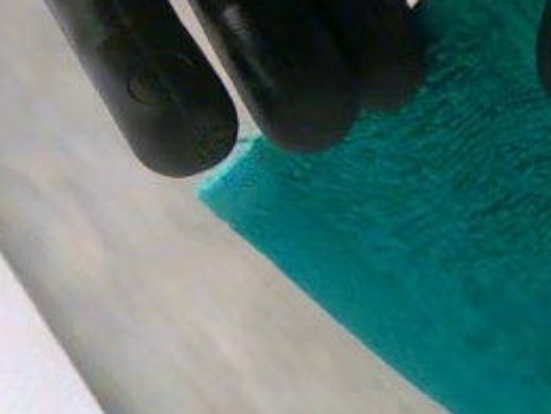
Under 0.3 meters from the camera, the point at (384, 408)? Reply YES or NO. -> NO
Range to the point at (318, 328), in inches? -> 24.8 inches
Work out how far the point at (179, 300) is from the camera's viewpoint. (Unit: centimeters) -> 69.9 centimeters
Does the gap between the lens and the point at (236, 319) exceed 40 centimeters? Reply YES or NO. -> YES
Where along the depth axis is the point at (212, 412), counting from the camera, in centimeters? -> 65.5 centimeters
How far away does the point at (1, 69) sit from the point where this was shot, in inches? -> 34.4 inches
